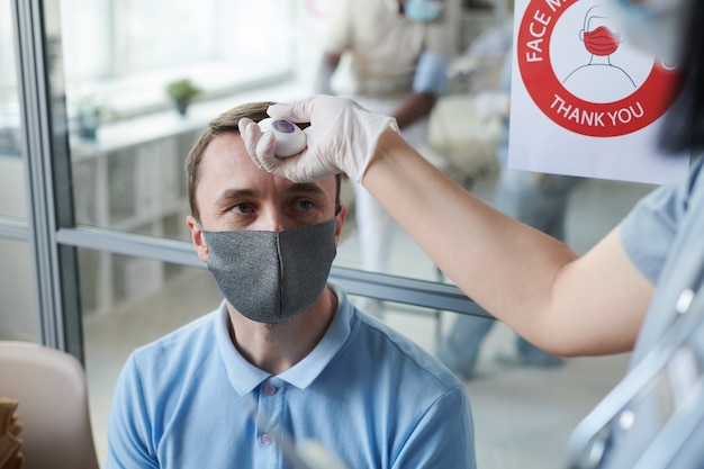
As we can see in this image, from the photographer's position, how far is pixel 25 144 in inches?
85.6

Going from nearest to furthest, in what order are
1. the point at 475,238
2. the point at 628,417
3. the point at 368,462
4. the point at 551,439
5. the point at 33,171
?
1. the point at 628,417
2. the point at 475,238
3. the point at 368,462
4. the point at 33,171
5. the point at 551,439

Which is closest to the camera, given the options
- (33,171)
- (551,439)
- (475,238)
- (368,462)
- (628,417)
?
(628,417)

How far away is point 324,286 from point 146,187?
2.60 metres

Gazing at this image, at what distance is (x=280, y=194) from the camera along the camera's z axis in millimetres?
1401

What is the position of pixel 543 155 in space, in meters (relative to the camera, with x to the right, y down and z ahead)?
(0.33, -0.14, 1.57)

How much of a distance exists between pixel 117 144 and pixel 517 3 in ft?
8.89

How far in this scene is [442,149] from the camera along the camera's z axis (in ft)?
18.4

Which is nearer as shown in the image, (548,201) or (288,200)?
(288,200)

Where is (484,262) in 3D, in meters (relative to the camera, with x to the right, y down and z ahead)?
(0.15, 0.03, 1.05)

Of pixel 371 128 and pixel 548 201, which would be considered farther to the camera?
pixel 548 201

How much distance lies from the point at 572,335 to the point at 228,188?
62 centimetres

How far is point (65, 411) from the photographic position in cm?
180

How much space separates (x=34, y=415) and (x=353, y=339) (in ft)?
2.51

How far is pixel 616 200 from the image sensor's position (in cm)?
509

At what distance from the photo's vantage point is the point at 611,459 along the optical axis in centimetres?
82

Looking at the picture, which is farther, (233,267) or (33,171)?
(33,171)

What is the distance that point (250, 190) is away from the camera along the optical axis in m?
1.41

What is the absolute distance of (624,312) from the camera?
38.3 inches

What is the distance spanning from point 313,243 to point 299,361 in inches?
7.6

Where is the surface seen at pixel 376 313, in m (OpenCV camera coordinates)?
(0.07, 0.22, 2.54)

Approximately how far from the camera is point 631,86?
4.90 ft

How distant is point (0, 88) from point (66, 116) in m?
0.96
